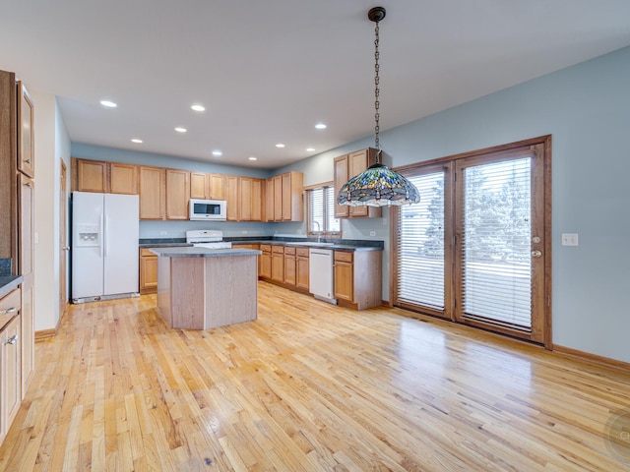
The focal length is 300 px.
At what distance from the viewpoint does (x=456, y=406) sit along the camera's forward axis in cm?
203

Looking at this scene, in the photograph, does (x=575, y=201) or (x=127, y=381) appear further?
(x=575, y=201)

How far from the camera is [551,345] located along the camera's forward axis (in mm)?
2961

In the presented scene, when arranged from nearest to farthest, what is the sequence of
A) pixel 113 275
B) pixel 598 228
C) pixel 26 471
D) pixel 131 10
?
1. pixel 26 471
2. pixel 131 10
3. pixel 598 228
4. pixel 113 275

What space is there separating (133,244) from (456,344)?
5.12m

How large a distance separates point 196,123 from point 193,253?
78.7 inches

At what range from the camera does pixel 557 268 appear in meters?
2.93

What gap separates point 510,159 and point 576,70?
2.96ft

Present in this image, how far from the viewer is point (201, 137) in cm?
495

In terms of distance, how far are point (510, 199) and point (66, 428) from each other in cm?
416

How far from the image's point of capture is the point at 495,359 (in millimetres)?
2783

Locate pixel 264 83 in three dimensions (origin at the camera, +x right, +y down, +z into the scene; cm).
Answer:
(-52, -157, 312)

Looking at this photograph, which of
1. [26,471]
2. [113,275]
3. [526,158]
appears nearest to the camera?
[26,471]

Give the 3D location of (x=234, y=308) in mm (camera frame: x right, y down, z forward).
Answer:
(-1013, 914, 3838)

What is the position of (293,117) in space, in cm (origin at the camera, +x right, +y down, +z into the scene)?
(-28, -159, 409)

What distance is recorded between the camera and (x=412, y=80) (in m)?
3.07

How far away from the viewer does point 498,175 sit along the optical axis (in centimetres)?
338

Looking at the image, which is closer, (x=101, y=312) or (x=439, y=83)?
(x=439, y=83)

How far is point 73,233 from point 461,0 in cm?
571

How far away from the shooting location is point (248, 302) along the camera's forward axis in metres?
3.93

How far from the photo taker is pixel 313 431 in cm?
179

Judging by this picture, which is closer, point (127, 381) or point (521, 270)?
point (127, 381)

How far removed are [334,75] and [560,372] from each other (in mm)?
3313
